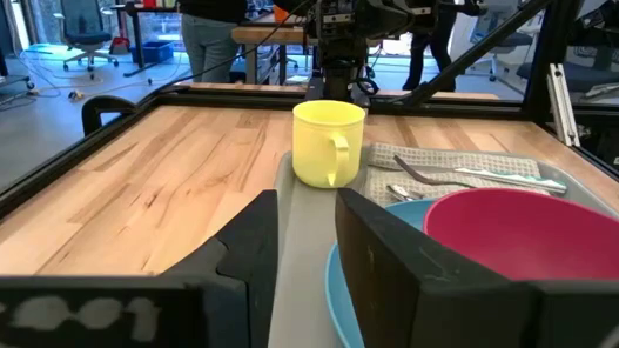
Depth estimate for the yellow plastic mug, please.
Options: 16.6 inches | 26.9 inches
16.6 inches
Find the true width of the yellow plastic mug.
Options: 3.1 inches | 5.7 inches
3.1 inches
